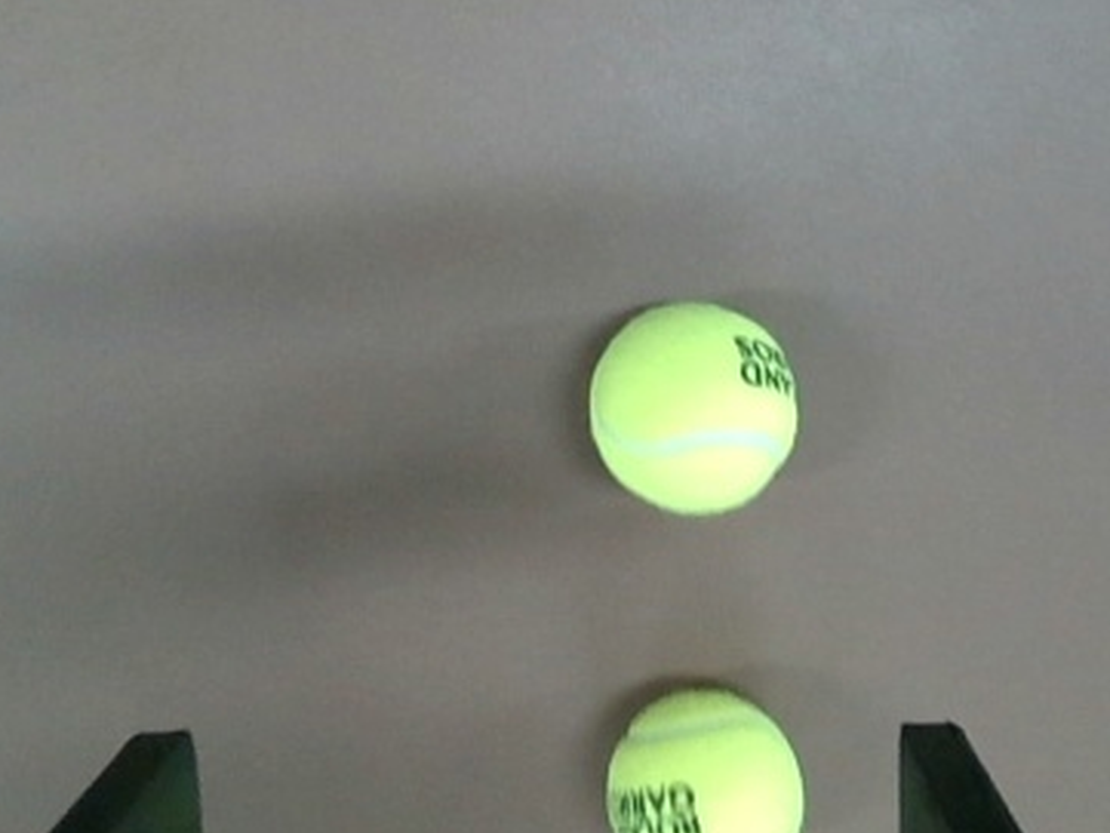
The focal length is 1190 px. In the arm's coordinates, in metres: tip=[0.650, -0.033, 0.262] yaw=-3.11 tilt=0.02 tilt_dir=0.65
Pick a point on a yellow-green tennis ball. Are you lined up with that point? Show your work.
Yellow-green tennis ball: pixel (693, 401)
Where the gripper would land: (598, 415)
Error right in the image ≈ 0.030 m
Error up in the image ≈ 0.006 m
Image right, in the arm's axes = (cos(yaw), sin(yaw)) = (cos(-3.11), sin(-3.11)) = (-1.000, -0.032)
Image up, in the arm's axes = (-sin(yaw), cos(yaw)) = (0.032, -1.000)
Move = error right · image right + error up · image up = 0.030 · (-1.000, -0.032) + 0.006 · (0.032, -1.000) = (-0.030, -0.007) m
Goal = tip + move = (0.650, -0.033) + (-0.030, -0.007) = (0.620, -0.040) m
Length of the move = √((-0.030)² + (-0.007)²) = 0.031 m
Lined up (within 0.02 m)? 0.031 ≥ 0.02, so no
